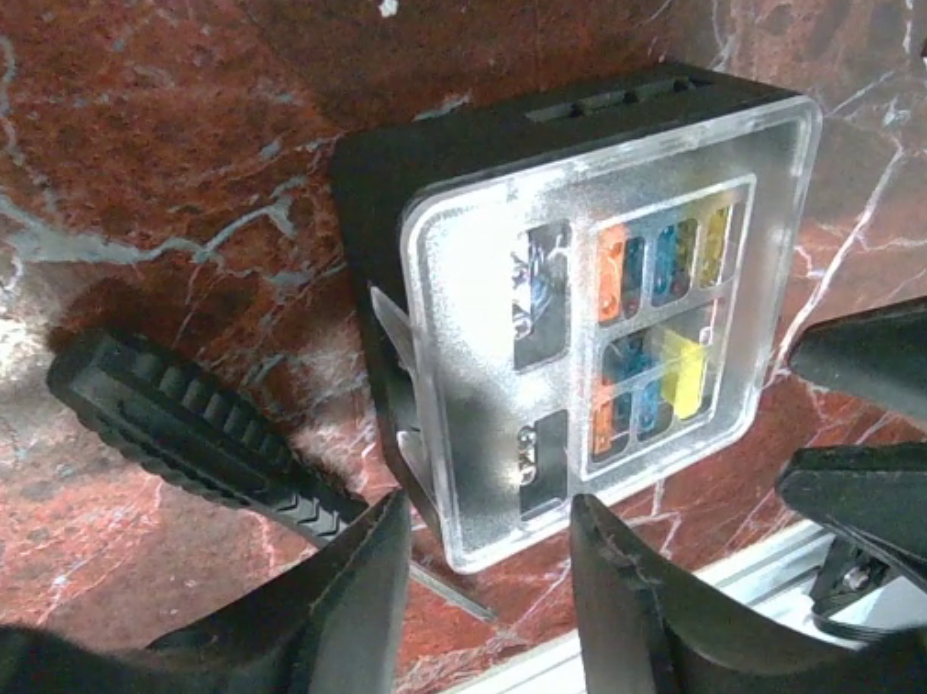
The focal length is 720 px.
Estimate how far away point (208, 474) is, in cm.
13.3
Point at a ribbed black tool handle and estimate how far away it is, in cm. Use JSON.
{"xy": [149, 401], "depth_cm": 12.0}
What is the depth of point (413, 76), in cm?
12.9
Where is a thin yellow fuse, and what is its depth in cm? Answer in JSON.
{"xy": [683, 382], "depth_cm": 16.0}
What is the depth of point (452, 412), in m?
0.127
